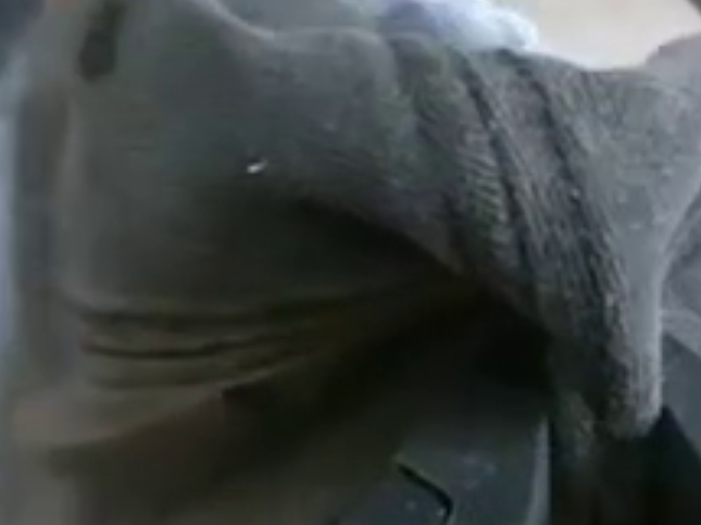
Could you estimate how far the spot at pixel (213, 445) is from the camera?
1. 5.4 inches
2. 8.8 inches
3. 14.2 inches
1.
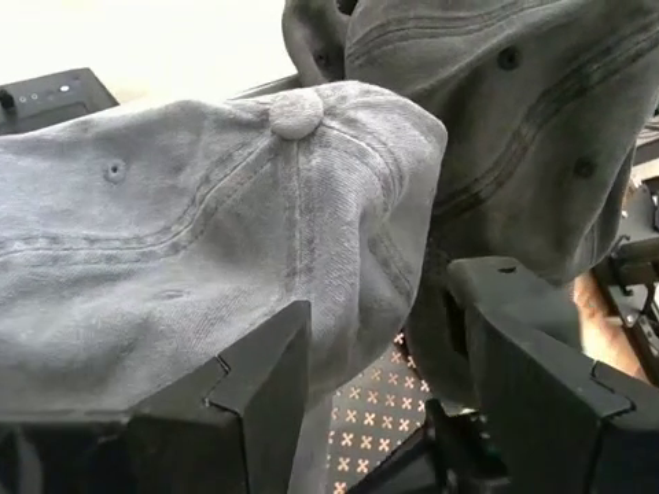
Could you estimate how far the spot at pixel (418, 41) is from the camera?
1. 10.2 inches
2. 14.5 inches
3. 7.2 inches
3.
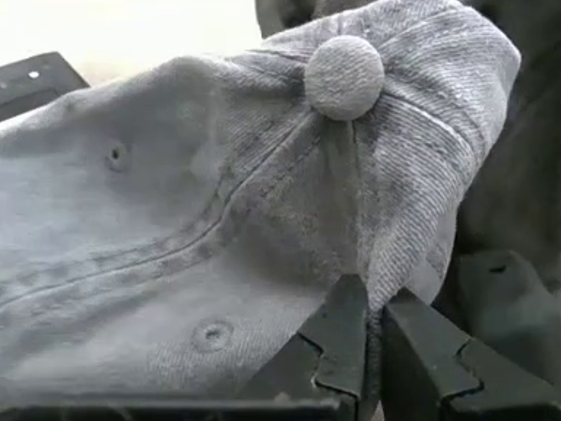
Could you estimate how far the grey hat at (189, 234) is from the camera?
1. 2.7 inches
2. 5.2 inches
2.
